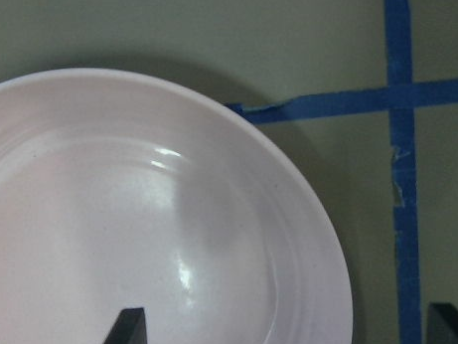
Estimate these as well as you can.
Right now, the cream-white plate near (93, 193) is 10.0 cm from the gripper tips.
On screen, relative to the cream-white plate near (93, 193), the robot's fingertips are lower.
